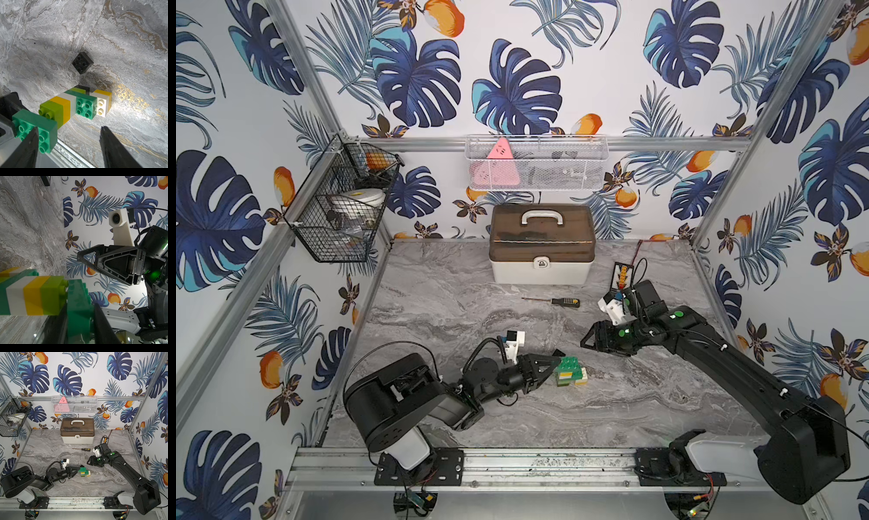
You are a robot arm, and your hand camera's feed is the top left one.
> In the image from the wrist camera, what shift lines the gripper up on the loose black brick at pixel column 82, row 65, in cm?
2.1 cm right / 0.4 cm up.
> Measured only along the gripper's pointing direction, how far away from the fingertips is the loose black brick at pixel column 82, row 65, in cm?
Approx. 13.5 cm.
